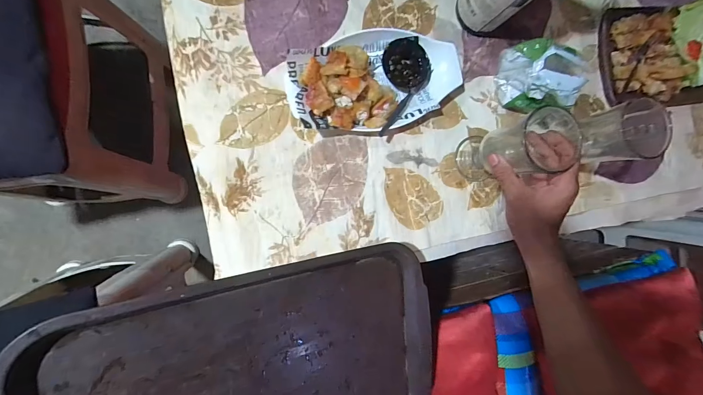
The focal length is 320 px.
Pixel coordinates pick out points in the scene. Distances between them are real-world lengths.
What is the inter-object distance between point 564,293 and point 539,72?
282mm

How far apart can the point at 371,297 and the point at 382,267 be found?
0.135 ft

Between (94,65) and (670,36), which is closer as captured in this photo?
(670,36)

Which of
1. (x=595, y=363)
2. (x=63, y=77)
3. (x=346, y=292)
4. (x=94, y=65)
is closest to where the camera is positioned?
(x=595, y=363)

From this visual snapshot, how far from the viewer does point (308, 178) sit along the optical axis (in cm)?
43.4

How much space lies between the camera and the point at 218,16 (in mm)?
406

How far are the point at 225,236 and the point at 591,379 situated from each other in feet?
1.367

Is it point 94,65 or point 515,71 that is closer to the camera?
point 515,71

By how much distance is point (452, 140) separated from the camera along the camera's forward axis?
1.564 feet

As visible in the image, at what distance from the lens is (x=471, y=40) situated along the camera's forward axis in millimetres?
483

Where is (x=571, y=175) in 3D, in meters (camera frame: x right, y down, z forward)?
(0.241, -0.025, 0.355)

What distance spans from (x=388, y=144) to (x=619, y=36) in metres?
0.407

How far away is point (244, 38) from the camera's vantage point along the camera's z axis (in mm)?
412

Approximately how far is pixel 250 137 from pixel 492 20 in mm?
359

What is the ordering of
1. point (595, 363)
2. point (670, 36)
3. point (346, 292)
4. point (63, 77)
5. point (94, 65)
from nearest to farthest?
point (595, 363) < point (346, 292) < point (63, 77) < point (670, 36) < point (94, 65)

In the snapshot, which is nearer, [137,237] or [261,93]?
[261,93]

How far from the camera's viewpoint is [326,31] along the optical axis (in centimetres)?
43.6

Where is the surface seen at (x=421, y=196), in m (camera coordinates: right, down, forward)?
(0.102, -0.001, 0.467)

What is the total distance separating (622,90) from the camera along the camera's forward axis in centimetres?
50.1

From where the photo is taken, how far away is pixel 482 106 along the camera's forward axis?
0.486m

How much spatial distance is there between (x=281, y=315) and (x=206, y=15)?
374 millimetres

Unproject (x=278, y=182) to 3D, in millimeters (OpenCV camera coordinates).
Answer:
(-97, -20, 425)

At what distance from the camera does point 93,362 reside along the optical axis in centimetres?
28.0
